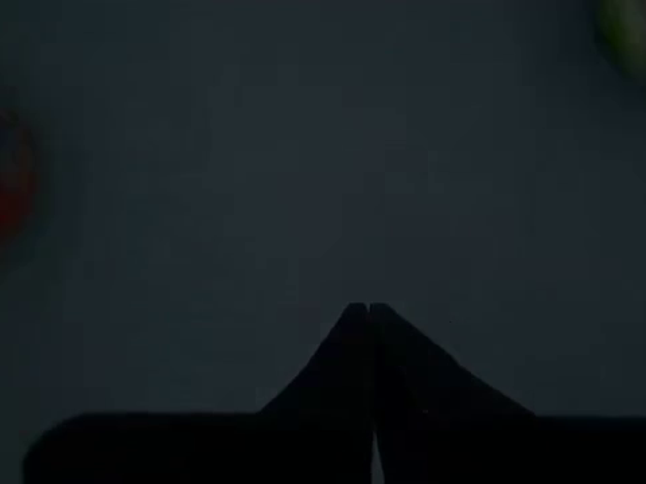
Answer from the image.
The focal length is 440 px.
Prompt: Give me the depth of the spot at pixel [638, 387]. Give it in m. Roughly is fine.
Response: around 0.18 m

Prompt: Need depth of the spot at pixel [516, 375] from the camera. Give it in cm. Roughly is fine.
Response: around 18 cm

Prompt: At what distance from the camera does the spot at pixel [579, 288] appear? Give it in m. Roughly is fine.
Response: around 0.18 m

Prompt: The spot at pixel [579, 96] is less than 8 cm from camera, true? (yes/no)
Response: no

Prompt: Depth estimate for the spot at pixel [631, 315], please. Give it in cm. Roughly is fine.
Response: around 18 cm

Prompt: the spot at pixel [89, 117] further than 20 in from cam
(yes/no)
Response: no

